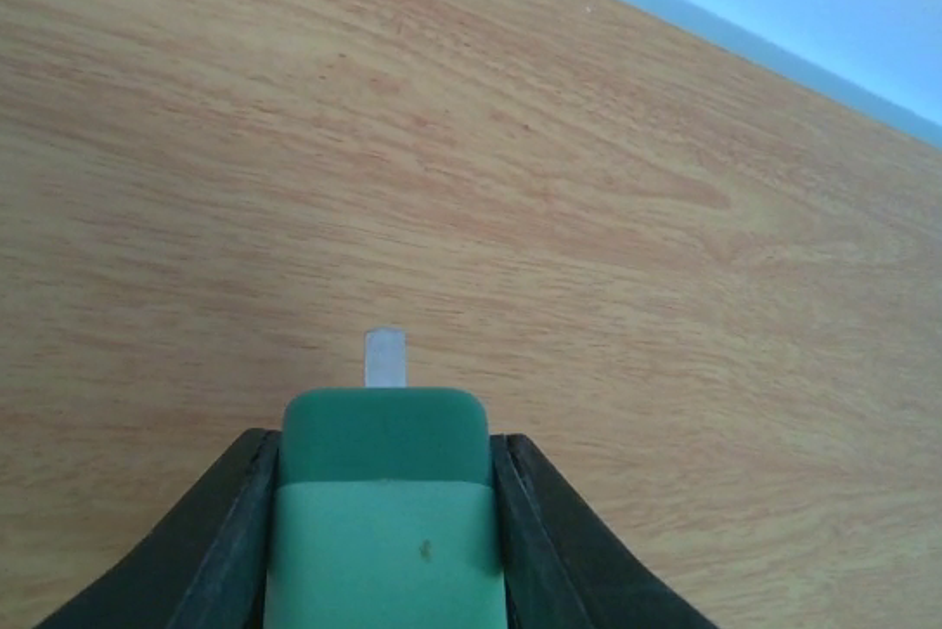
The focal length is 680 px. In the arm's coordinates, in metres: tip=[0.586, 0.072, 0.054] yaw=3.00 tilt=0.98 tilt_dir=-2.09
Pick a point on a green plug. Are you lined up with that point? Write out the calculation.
Green plug: at (385, 529)
Where the gripper would land, going straight down: (386, 469)
Gap right in the picture ≈ -0.007 m
Gap up in the picture ≈ -0.008 m
Picture right, in the arm's axes = (cos(yaw), sin(yaw)) = (cos(3.00), sin(3.00)) = (-0.990, 0.141)
Picture up, in the arm's axes = (-sin(yaw), cos(yaw)) = (-0.141, -0.990)
Move = gap right × picture right + gap up × picture up = -0.007 × (-0.990, 0.141) + (-0.008) × (-0.141, -0.990) = (0.008, 0.007) m
New position = tip + move = (0.586, 0.072) + (0.008, 0.007) = (0.594, 0.079) m
Distance to move = √(0.008² + 0.007²) = 0.011 m
Lined up (within 0.02 m)? 0.011 < 0.02, so yes
